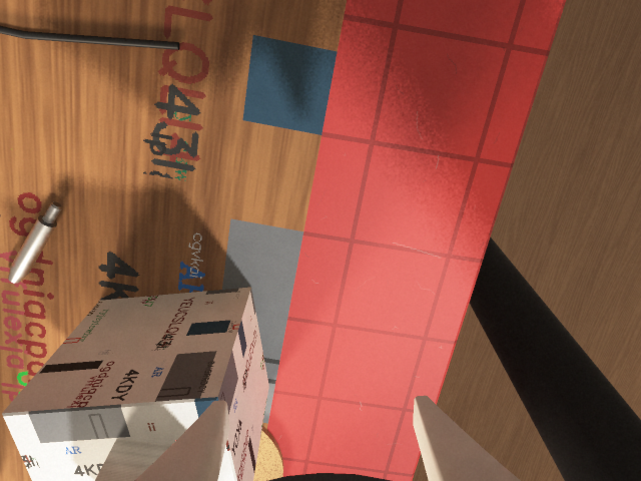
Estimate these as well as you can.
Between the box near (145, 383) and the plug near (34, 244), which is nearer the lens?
box
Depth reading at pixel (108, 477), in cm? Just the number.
17.2
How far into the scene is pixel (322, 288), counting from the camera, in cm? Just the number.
26.2
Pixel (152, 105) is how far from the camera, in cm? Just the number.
22.6
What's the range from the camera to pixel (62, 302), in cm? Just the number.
26.6
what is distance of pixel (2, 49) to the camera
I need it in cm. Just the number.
21.7
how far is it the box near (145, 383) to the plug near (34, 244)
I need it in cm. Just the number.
10.5
